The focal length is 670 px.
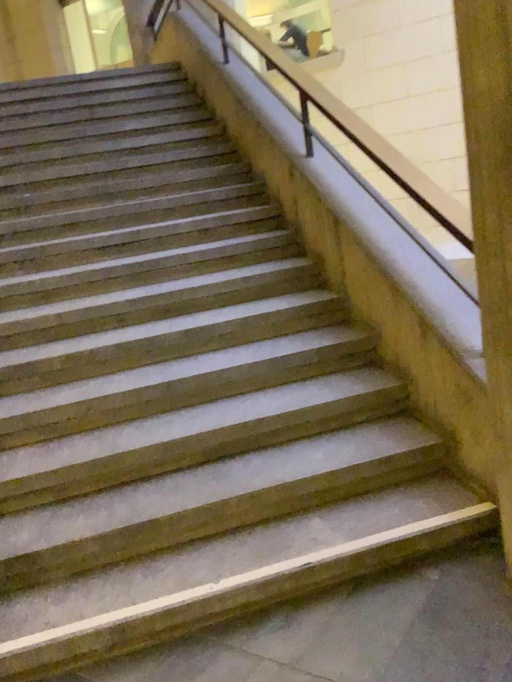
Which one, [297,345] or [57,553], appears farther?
[297,345]

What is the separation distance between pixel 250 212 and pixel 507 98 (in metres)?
2.82

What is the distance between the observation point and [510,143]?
68.1 inches

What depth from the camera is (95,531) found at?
2460 millimetres

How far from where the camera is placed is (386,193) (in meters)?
2.96

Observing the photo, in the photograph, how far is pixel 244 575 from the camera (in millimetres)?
2284

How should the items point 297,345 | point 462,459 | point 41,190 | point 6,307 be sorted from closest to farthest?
1. point 462,459
2. point 297,345
3. point 6,307
4. point 41,190

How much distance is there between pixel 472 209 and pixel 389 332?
124 centimetres

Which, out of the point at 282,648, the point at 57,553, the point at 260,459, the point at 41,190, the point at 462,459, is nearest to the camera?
the point at 282,648

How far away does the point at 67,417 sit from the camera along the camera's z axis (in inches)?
120

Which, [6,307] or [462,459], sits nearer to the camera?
[462,459]

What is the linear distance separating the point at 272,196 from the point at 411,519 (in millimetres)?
2516

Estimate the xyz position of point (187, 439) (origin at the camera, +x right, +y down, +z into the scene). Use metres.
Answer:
(-0.28, 0.41, 2.81)

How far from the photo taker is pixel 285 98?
406 centimetres

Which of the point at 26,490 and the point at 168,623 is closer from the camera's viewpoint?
the point at 168,623

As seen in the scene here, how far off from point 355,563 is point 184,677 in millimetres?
678

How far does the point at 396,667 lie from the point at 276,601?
0.50 meters

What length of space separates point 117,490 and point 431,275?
161 centimetres

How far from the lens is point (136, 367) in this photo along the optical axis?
10.7 feet

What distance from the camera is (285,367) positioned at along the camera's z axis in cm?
325

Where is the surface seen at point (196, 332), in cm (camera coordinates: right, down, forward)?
(-31, -4, 348)

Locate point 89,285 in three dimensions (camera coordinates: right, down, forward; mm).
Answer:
(-949, -319, 3821)

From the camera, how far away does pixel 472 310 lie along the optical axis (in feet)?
8.51
